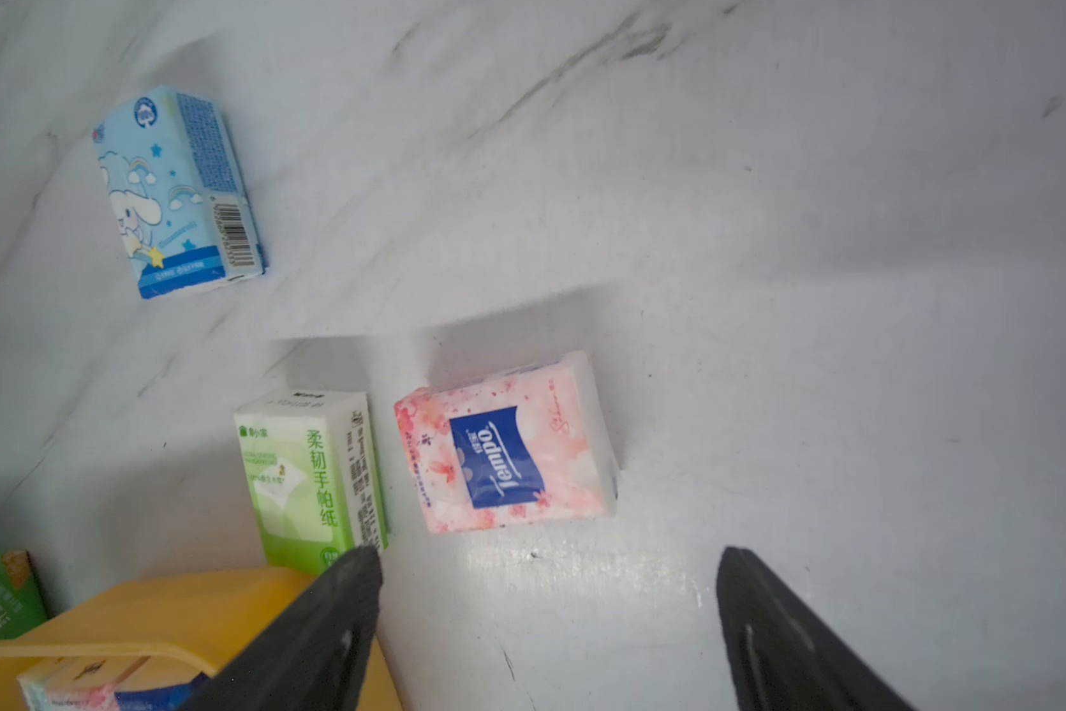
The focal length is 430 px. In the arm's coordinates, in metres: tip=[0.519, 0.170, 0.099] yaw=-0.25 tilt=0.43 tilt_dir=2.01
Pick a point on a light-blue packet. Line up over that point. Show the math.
Light-blue packet: at (174, 194)
Where the gripper would land: (594, 473)
Offset right in the picture: about -0.175 m
Offset up in the picture: about 0.088 m
Picture right, in the arm's axes = (cos(yaw), sin(yaw)) = (cos(-0.25), sin(-0.25)) = (0.969, -0.247)
Picture up, in the arm's axes = (-sin(yaw), cos(yaw)) = (0.247, 0.969)
Move = offset right * picture right + offset up * picture up = -0.175 * (0.969, -0.247) + 0.088 * (0.247, 0.969) = (-0.148, 0.128) m
New position = tip + move = (0.519, 0.170) + (-0.148, 0.128) = (0.371, 0.298) m
Length of the move = sqrt((-0.148)^2 + 0.128^2) = 0.196 m
Lined up to begin with (within 0.02 m)? 0.196 >= 0.02, so no
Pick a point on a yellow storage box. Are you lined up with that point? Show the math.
Yellow storage box: at (152, 614)
Where the gripper would land: (594, 473)
Offset right in the picture: about -0.206 m
Offset up in the picture: about -0.089 m
Picture right, in the arm's axes = (cos(yaw), sin(yaw)) = (cos(-0.25), sin(-0.25)) = (0.969, -0.247)
Picture up, in the arm's axes = (-sin(yaw), cos(yaw)) = (0.247, 0.969)
Move = offset right * picture right + offset up * picture up = -0.206 * (0.969, -0.247) + (-0.089) * (0.247, 0.969) = (-0.222, -0.035) m
New position = tip + move = (0.519, 0.170) + (-0.222, -0.035) = (0.297, 0.135) m
Length of the move = sqrt((-0.222)^2 + (-0.035)^2) = 0.225 m
Lined up (within 0.02 m)? 0.225 >= 0.02, so no
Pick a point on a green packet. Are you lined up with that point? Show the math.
Green packet: at (313, 475)
Where the gripper would land: (594, 473)
Offset right in the picture: about -0.120 m
Offset up in the picture: about -0.018 m
Picture right, in the arm's axes = (cos(yaw), sin(yaw)) = (cos(-0.25), sin(-0.25)) = (0.969, -0.247)
Picture up, in the arm's axes = (-sin(yaw), cos(yaw)) = (0.247, 0.969)
Move = offset right * picture right + offset up * picture up = -0.120 * (0.969, -0.247) + (-0.018) * (0.247, 0.969) = (-0.121, 0.012) m
New position = tip + move = (0.519, 0.170) + (-0.121, 0.012) = (0.398, 0.182) m
Length of the move = sqrt((-0.121)^2 + 0.012^2) = 0.122 m
Lined up (within 0.02 m)? 0.122 >= 0.02, so no
